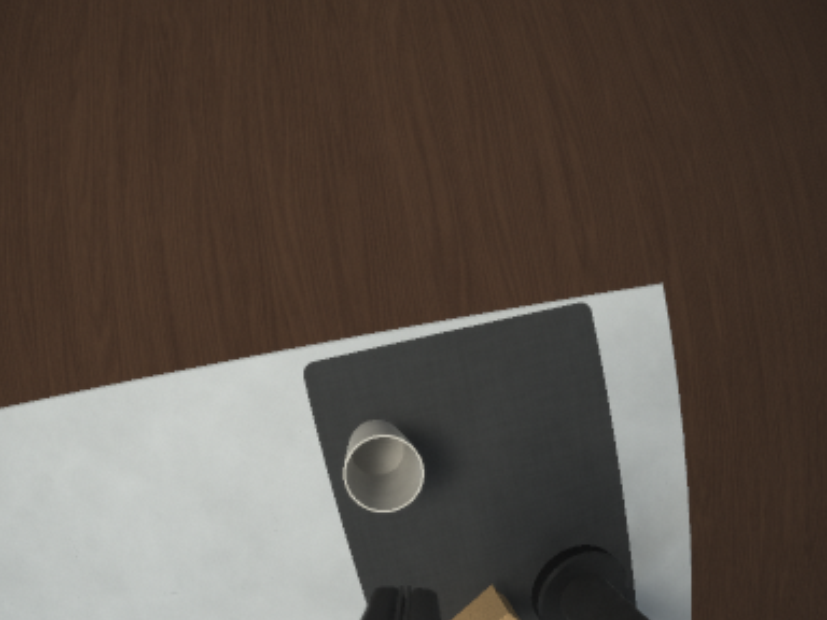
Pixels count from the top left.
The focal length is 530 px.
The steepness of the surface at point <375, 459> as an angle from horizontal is 0 degrees.
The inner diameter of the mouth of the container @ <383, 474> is 4.8 centimetres.
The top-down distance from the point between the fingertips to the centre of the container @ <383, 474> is 2.1 centimetres.
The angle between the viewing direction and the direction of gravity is 8 degrees.
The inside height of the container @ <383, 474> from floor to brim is 8.0 centimetres.
